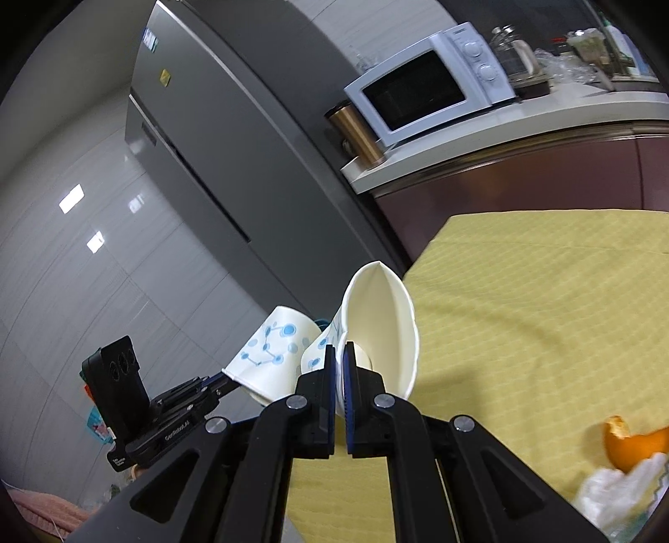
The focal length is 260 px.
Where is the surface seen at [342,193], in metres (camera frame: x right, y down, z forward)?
(0.018, -0.258, 0.659)

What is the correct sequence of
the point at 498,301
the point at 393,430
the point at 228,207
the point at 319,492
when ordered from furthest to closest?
the point at 228,207 → the point at 498,301 → the point at 319,492 → the point at 393,430

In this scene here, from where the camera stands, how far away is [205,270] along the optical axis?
126.8cm

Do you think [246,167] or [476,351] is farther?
[246,167]

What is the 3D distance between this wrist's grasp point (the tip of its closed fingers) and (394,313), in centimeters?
4.8

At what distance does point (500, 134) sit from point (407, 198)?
29.8cm

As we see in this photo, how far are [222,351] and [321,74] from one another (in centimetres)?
138.6

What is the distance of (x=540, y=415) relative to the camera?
0.12 metres

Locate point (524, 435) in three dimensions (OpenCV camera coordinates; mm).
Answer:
(129, 101, 119)

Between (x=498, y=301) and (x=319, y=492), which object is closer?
(x=319, y=492)

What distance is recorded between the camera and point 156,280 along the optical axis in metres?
1.08

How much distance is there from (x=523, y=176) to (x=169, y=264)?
146.9 cm

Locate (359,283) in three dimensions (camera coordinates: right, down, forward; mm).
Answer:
(13, -3, 146)

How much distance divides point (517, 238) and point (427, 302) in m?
0.14

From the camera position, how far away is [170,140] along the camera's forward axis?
73.6 centimetres

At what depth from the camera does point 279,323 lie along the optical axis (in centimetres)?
21.2

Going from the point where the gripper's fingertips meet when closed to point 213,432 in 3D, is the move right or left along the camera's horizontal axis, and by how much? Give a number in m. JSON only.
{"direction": "left", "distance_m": 0.038}

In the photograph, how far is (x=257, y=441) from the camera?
0.06m

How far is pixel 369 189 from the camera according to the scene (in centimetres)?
64.9

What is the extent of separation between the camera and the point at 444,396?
0.19 m

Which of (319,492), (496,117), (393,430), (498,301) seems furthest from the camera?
(496,117)

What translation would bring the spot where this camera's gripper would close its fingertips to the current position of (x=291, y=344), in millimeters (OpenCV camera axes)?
(-36, 8, 71)

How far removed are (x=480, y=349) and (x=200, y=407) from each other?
0.25m

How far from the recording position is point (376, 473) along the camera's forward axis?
0.542 ft

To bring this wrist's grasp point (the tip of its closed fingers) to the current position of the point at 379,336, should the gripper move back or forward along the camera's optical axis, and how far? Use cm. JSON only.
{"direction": "forward", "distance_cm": 2.3}

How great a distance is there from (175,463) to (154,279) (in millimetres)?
1358

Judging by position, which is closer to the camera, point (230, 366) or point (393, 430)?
point (393, 430)
